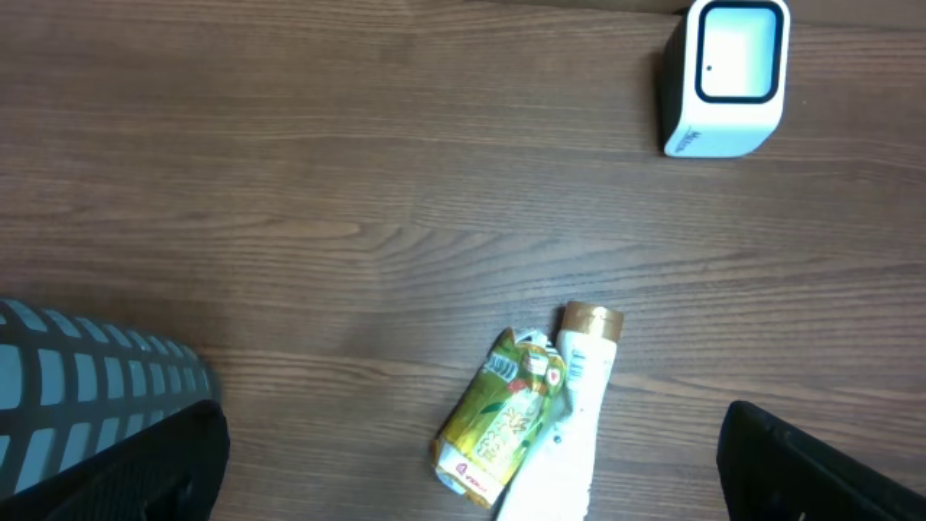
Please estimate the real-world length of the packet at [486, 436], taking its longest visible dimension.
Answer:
5.3 inches, roughly.
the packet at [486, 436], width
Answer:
About 2.6 inches across.
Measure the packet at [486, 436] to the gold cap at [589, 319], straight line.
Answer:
They're about 4.8 inches apart.
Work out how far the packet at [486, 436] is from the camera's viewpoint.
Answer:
Looks like 14.2 inches.
